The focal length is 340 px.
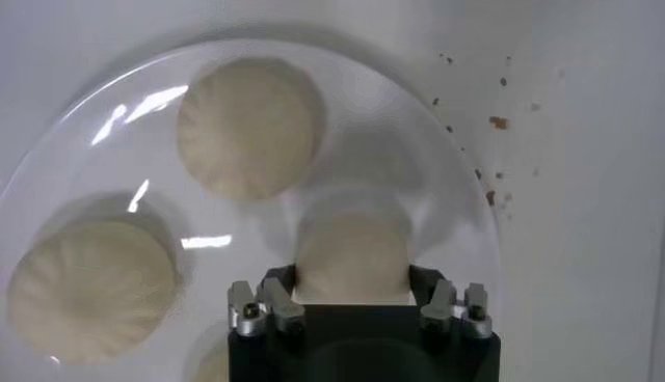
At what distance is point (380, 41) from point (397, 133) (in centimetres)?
6.7

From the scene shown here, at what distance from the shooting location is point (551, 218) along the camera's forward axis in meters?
0.259

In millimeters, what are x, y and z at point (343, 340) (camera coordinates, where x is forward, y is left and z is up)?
(136, -3, -59)

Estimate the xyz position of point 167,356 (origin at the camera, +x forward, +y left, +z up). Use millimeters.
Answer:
(230, 115, -112)

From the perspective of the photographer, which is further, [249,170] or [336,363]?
[249,170]

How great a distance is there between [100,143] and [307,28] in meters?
0.151

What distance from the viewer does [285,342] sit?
0.135 meters

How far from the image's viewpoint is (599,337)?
27.0 centimetres

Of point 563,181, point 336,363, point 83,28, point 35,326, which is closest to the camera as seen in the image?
point 336,363

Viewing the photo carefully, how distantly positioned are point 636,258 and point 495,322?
126 millimetres

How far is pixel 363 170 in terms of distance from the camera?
0.766ft

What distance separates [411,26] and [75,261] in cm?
26.0

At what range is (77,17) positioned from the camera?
0.213m

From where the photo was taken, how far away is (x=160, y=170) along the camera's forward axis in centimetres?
22.0

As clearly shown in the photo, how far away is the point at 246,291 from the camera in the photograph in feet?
0.537

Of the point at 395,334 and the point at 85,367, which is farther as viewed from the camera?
the point at 85,367

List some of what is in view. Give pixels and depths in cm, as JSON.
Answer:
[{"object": "plate", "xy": [436, 156], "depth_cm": 22.6}]

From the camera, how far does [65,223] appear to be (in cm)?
21.1
